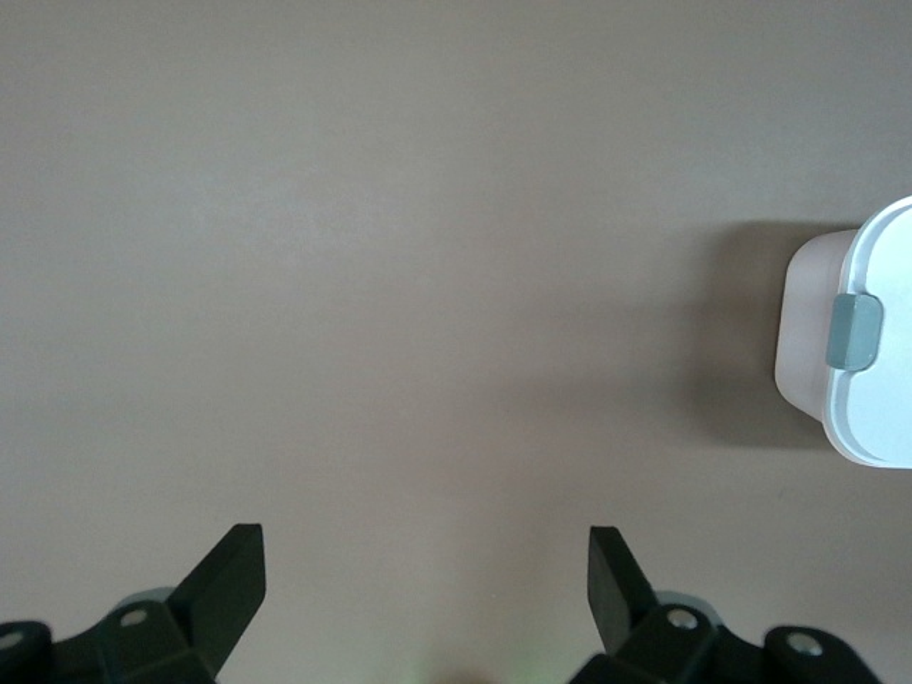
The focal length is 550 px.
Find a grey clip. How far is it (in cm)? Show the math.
Position in the image: (855, 329)
Endpoints: (849, 372), (860, 293)
Apparent size = sqrt((860 - 849)^2 + (372 - 293)^2) = 80 px
Real size: about 6.8 cm
Distance = focal length * real size / apparent size = 550 * 6.8 / 80 = 46.8 cm
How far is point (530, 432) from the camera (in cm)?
64.9
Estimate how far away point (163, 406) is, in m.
0.648
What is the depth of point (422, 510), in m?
0.668
